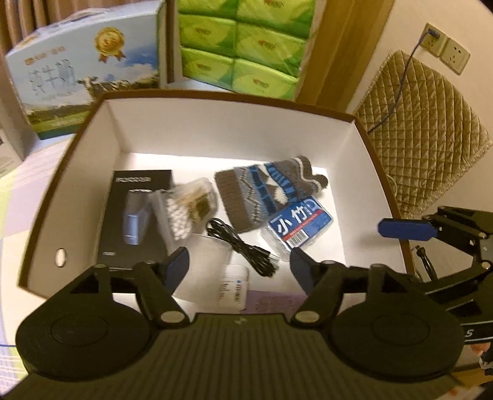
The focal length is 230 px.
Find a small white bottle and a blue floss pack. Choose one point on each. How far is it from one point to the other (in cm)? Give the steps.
Small white bottle: at (234, 286), depth ≈ 22.6 cm
Blue floss pack: at (300, 223), depth ≈ 27.0 cm
Gap in the image plane ≈ 9.9 cm
Depth gap = 27.0 - 22.6 = 4.4 cm
Total distance = √(gap in the image plane² + depth gap²) = √(9.9² + 4.4²) = 10.8 cm
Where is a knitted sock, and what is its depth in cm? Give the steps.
Location: (262, 191)
Opposite edges: (223, 205), (317, 174)
Span in the image = √((317 - 223)² + (205 - 174)²) = 99 px
Physical span ≈ 13.2 cm
Distance = focal length · physical span / span in the image = 230 · 13.2 / 99 = 30.7 cm
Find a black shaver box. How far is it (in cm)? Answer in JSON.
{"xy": [136, 215], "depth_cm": 22.9}
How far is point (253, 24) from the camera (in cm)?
31.4
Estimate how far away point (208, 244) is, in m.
0.252
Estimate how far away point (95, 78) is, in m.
0.269
